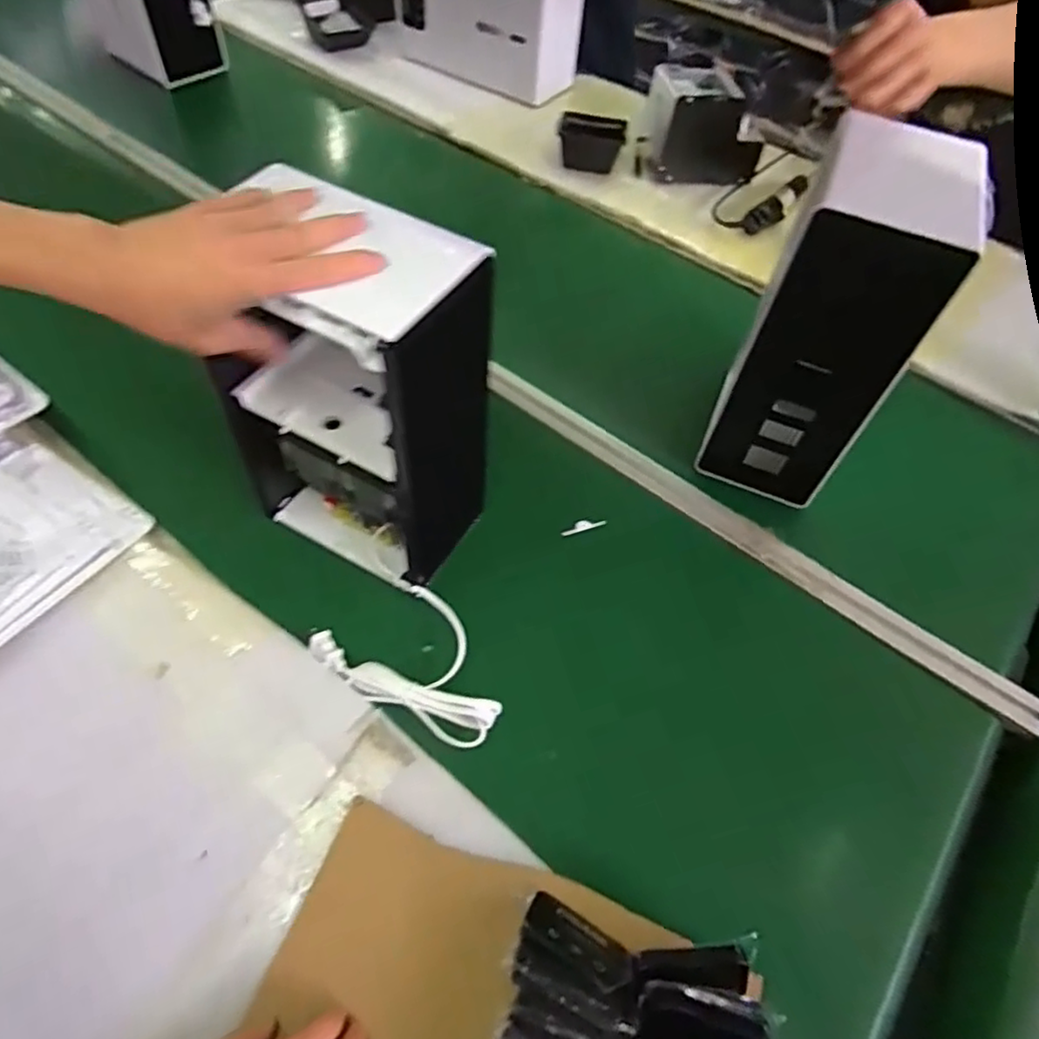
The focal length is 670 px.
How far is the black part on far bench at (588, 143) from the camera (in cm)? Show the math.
Edges: (557, 132), (626, 132)
True span ≈ 12.4 cm
Span in pixels = 626 − 557 = 69 px
Distance from the camera = focal length × true span / span in pixels = 670 × 12.4 / 69 = 120.4 cm
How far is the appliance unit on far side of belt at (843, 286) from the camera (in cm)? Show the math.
Edges: (935, 131), (773, 501)
True span ≈ 43.4 cm
Span in pixels = √((935 − 773)² + (501 − 131)²) = 404 px
Distance from the camera = focal length × true span / span in pixels = 670 × 43.4 / 404 = 72.0 cm
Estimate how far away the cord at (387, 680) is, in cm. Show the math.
Edges: (324, 630), (471, 749)
True span ≈ 18.2 cm
Span in pixels = √((471 − 324)² + (749 − 630)²) = 189 px
Distance from the camera = focal length × true span / span in pixels = 670 × 18.2 / 189 = 64.5 cm
